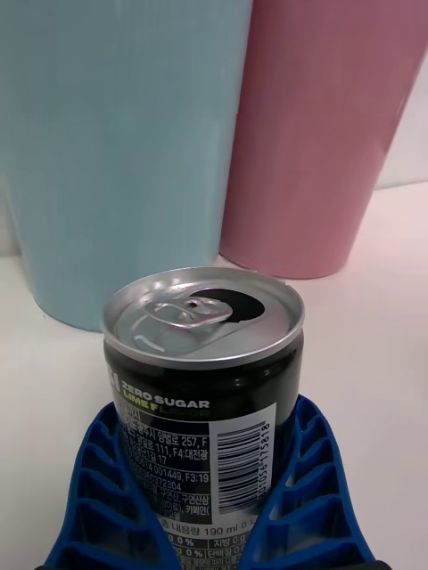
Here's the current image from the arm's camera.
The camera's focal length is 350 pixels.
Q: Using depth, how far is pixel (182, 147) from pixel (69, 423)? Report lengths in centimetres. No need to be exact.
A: 16 cm.
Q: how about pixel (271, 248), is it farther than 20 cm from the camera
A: Yes.
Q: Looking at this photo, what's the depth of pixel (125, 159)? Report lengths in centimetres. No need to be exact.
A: 18 cm.
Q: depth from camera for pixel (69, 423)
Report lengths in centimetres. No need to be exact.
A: 19 cm.
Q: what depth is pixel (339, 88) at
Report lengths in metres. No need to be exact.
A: 0.24 m.
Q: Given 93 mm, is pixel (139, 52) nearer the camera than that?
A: No.
